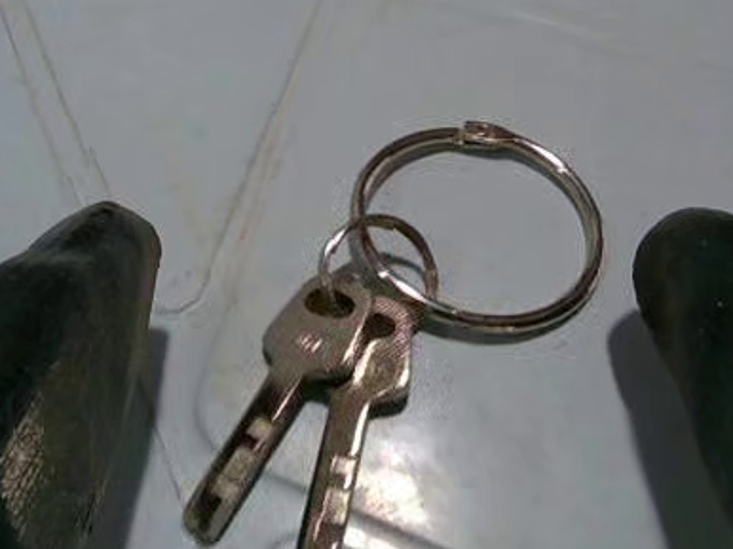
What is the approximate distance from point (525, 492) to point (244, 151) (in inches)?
2.76

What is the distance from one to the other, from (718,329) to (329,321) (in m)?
0.051

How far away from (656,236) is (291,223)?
0.054m

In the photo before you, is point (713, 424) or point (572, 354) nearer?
point (713, 424)

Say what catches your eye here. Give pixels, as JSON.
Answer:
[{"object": "large ring", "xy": [416, 297]}]

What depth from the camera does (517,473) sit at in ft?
0.336

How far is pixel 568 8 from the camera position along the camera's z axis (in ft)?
0.503

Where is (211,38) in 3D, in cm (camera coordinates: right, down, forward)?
(-3.0, -4.6, 14.5)

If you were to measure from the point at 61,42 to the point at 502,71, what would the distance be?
8.5cm

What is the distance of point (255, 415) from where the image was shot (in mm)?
104

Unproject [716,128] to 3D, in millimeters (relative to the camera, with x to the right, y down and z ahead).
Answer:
(62, -26, 136)

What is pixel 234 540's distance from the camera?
9.6 cm

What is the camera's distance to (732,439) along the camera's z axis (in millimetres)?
86

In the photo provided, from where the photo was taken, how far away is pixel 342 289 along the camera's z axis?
0.114 m

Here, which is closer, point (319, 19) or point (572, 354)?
point (572, 354)

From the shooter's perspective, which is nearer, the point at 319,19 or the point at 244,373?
the point at 244,373

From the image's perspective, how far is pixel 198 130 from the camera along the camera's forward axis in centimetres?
13.2

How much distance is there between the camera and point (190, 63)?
141 millimetres
